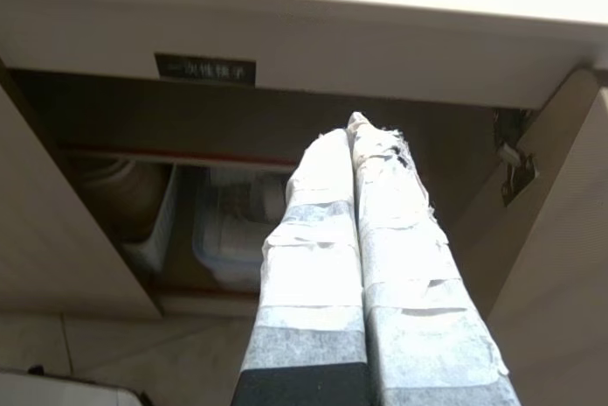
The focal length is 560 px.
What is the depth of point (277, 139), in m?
0.757
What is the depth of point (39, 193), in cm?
59.2
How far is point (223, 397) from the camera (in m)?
1.176
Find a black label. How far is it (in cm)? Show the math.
Pixel: (192, 68)
Opposite edges: (157, 65), (255, 73)
Size in the image = √((255 − 157)² + (73 − 65)²) = 98 px
Real size ≈ 7.0 cm
Depth = focal length × real size / size in the image = 560 × 7.0 / 98 = 40.0 cm
